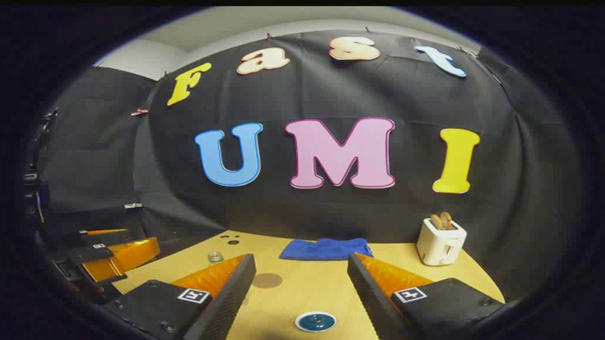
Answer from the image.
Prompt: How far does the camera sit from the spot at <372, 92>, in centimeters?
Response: 61.1 centimeters

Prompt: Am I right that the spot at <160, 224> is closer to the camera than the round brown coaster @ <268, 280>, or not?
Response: no

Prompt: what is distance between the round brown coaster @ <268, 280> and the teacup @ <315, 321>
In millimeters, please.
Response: 261 millimeters

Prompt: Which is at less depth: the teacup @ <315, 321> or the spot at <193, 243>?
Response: the teacup @ <315, 321>

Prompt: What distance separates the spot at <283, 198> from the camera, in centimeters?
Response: 71.5 centimeters

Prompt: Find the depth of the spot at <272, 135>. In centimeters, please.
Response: 71.5 centimeters

